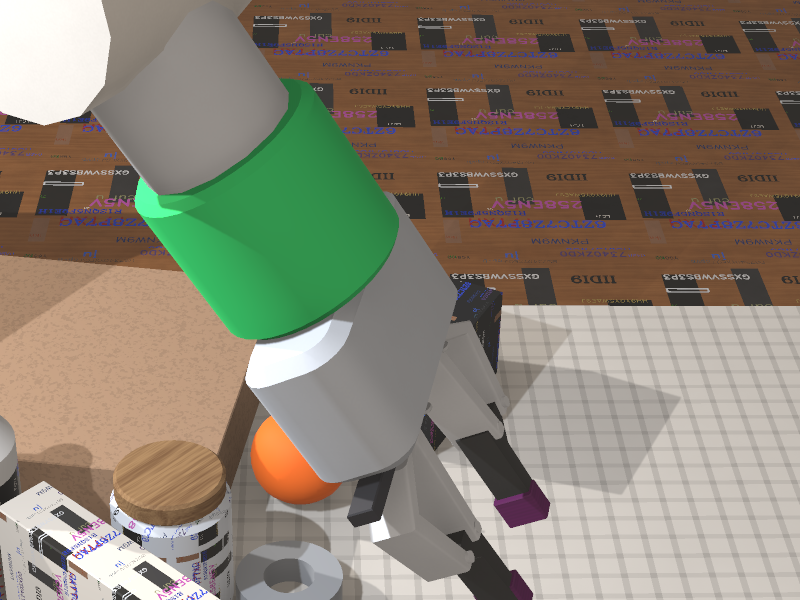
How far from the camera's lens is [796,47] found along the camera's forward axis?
3.381 meters

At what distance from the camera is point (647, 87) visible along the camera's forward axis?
10.522ft

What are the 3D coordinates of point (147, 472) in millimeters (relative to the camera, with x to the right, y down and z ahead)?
(-149, 102, 1021)

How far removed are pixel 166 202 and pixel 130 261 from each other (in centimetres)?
210.0

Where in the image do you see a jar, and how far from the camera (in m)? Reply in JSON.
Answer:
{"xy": [178, 510], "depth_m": 0.996}

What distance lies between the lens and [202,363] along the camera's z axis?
1194mm

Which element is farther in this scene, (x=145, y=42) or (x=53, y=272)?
(x=53, y=272)

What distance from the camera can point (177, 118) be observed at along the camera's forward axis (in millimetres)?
543

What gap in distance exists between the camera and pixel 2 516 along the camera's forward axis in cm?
99.5

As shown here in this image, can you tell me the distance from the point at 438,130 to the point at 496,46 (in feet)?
1.256

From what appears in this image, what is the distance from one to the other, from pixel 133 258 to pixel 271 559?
1611 millimetres

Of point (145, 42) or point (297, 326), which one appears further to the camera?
point (297, 326)

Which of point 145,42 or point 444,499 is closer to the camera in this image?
point 145,42

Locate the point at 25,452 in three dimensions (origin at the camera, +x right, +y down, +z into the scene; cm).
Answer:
(-23.9, 9.7, 110.4)

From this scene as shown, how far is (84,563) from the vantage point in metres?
0.958

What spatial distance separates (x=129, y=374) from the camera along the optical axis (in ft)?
3.871

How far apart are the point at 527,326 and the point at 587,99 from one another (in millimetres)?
1867

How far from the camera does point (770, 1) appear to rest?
3573 millimetres
